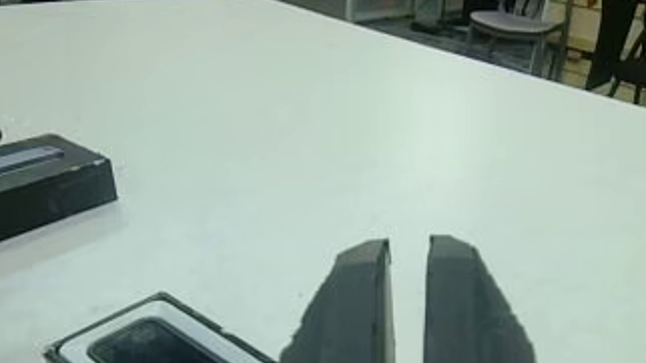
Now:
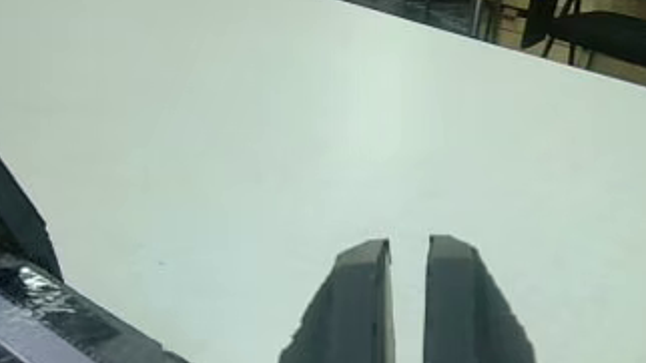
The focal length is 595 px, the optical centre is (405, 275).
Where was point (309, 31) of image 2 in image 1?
[409, 78]
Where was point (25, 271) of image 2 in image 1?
moved
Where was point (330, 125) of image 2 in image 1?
[442, 171]
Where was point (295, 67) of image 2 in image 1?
[402, 113]
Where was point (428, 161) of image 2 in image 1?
[542, 209]
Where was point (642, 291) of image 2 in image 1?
out of view
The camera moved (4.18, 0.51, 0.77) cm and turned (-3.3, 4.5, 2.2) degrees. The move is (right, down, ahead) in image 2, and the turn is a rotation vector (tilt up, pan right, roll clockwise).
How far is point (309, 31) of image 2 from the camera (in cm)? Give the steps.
In image 1: (409, 78)
Lens distortion: small
With the camera's turn undone = (409, 78) rotated by (3.3, -4.5, -2.2) degrees = (353, 39)
Disparity in x = 353 - 309 = 44 px
Pixels from centre = 353 - 405 = -52 px
Depth = (focal length * move right - pixels from centre * move ahead) / disparity = (595 * 4.18 - (-52) * 0.77) / 44 = (2487.1 - (-40.04)) / 44 = 2527.14 / 44 = 57.4 cm
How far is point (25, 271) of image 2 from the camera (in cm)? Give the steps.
In image 1: it moved, so can't triangulate
Depth ≈ 21.1 cm
